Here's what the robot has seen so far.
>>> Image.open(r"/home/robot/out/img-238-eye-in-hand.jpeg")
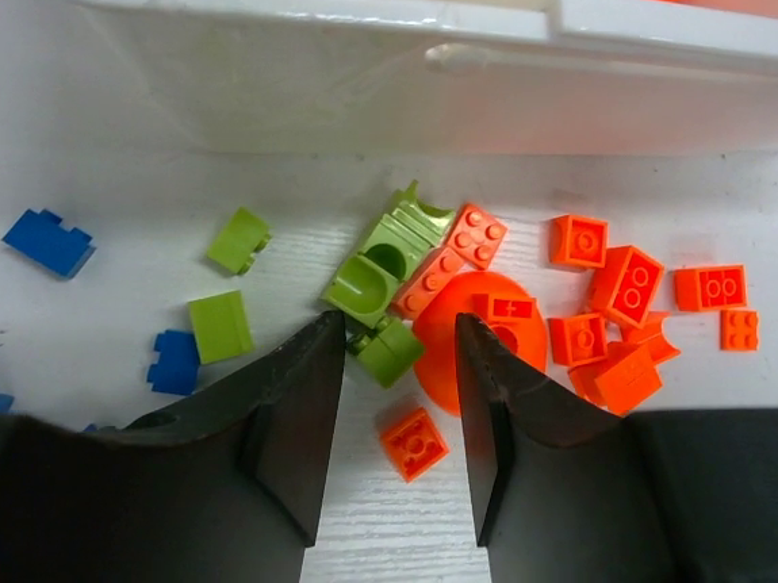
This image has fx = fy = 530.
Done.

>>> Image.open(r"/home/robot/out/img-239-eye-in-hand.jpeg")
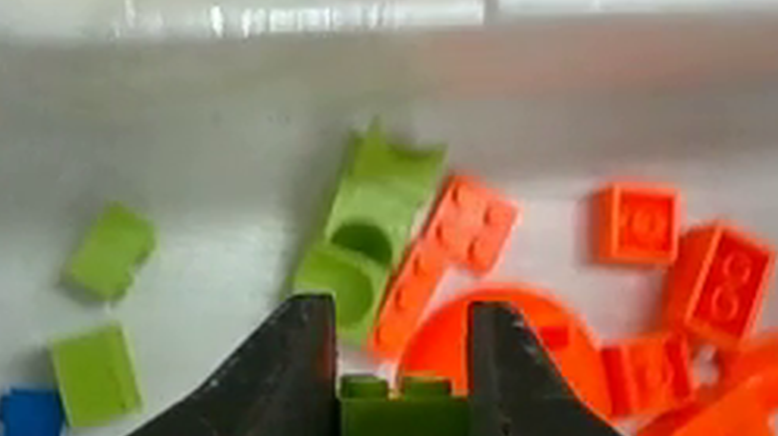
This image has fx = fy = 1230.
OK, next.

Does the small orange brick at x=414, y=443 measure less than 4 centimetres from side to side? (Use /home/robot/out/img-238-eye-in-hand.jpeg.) yes
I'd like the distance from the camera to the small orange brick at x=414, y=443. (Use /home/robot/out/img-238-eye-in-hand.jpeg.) It's roughly 15.8 centimetres from the lens.
